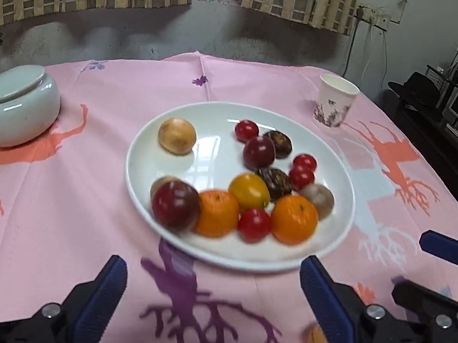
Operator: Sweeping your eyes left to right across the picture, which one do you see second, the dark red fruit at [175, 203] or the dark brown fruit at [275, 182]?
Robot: the dark brown fruit
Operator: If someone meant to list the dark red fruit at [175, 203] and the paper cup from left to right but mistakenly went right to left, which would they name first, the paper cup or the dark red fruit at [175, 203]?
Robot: the paper cup
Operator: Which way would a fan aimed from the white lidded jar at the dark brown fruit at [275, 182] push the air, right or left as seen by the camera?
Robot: right
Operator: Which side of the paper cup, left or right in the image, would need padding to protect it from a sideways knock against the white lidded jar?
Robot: left
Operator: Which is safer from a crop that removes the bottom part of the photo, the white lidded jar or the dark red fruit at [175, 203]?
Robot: the white lidded jar
